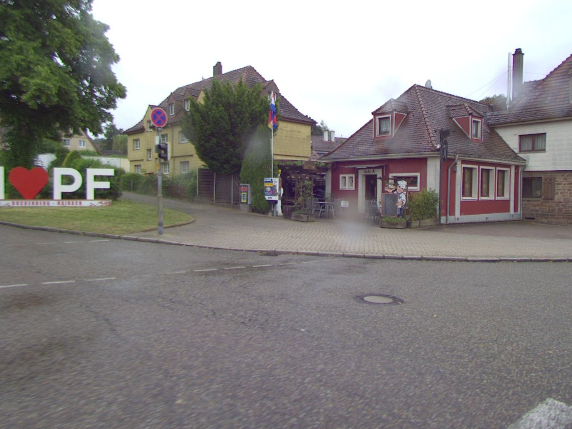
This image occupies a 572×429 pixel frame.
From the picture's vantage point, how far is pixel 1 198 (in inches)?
855

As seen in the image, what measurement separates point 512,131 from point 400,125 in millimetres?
8625

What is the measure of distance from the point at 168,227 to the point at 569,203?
22.1m

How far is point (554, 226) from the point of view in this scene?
21.0 metres

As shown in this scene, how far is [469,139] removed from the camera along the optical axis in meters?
22.2

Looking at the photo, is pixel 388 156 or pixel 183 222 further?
pixel 388 156

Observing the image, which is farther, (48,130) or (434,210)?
(48,130)

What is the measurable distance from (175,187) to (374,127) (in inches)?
522

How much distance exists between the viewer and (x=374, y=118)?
22948mm

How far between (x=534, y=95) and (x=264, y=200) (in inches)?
725

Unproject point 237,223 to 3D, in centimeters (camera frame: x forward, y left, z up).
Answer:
(1695, 193, -36)

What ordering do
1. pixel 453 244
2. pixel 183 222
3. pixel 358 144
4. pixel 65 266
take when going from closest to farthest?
pixel 65 266 → pixel 453 244 → pixel 183 222 → pixel 358 144

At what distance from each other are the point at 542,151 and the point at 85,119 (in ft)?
88.1

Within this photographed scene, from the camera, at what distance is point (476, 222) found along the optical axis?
20.5 m

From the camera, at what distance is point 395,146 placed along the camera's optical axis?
21.3 m

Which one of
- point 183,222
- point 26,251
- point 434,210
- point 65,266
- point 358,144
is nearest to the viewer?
point 65,266

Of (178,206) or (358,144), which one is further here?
(358,144)

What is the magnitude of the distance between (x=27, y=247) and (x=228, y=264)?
546 centimetres

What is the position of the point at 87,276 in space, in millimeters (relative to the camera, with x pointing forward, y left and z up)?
(7802, 3638, -1084)

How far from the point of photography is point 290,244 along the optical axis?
12.6 meters

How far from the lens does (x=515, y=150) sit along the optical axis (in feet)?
82.4

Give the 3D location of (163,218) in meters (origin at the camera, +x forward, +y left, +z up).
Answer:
(16.47, 4.77, -0.14)

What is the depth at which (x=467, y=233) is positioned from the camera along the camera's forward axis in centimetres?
1622
